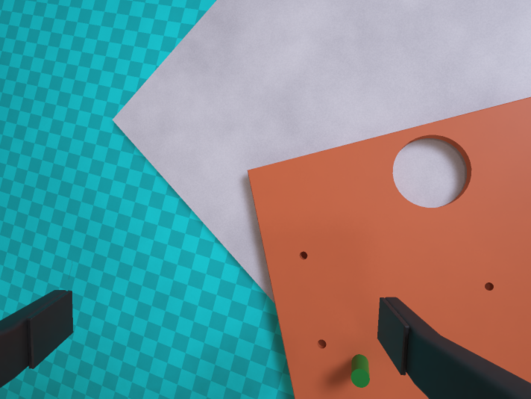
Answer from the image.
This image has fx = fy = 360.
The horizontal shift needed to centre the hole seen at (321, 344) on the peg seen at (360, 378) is 2.2 centimeters.
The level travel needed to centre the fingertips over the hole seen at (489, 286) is 10.5 centimeters.
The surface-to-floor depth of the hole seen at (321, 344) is 0.4 centimeters.
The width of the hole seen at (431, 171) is 3.8 centimeters.
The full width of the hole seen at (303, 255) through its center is 0.4 centimeters.
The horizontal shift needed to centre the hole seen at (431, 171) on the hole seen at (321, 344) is 11.0 centimeters.
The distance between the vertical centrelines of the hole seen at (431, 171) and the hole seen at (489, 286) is 6.4 centimeters.
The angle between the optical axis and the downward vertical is 15 degrees.
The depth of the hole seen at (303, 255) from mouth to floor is 0.6 centimeters.
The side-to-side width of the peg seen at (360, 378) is 0.9 centimeters.
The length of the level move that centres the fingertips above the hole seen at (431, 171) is 9.8 centimeters.
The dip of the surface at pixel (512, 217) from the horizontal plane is 0 degrees.
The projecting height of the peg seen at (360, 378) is 1.9 centimeters.
